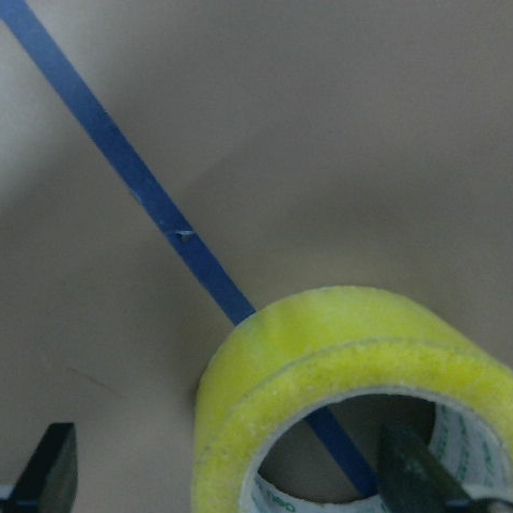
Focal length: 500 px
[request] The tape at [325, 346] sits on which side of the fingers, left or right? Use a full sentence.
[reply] Horizontally, the tape at [325, 346] is offset from the gripper to the right.
